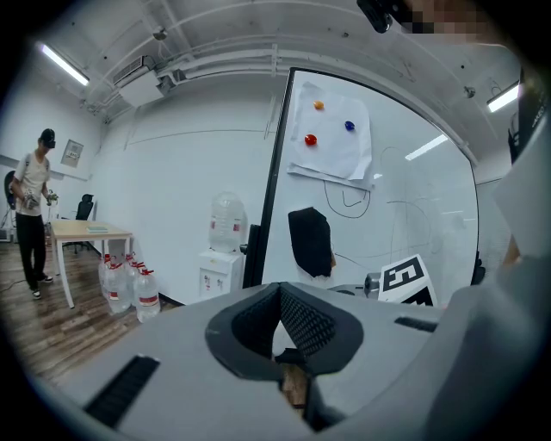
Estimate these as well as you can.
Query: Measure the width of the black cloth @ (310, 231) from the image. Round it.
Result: 7 centimetres
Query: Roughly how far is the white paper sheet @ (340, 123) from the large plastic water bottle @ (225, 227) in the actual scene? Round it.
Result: 99 centimetres
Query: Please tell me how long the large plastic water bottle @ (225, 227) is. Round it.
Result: 50 centimetres
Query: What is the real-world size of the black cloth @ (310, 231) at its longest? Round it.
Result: 13 centimetres
